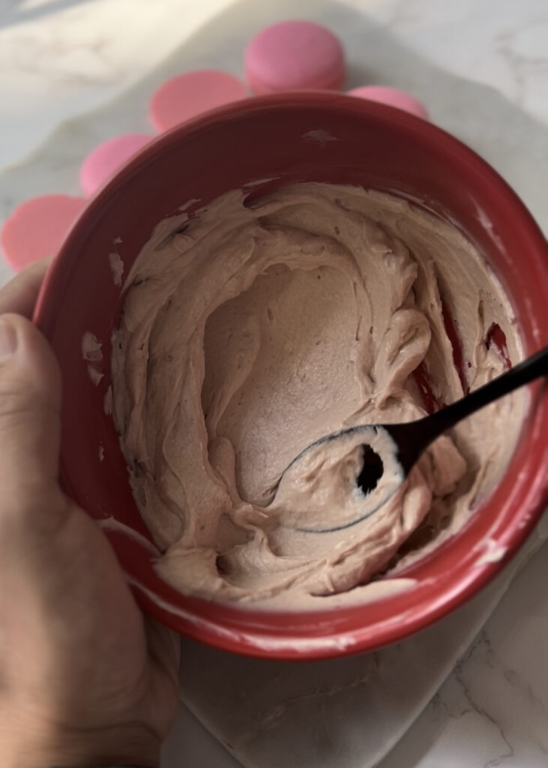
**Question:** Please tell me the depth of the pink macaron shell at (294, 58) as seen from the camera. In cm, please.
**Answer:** It's 45.0 centimetres away.

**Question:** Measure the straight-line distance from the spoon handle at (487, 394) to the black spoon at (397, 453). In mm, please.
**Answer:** My estimate is 38 millimetres.

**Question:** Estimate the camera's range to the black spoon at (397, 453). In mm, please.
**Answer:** Close to 344 millimetres.

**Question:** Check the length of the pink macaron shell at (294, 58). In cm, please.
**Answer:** 3.9 centimetres or so.

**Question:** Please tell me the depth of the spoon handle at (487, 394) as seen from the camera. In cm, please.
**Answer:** Roughly 31.9 centimetres.

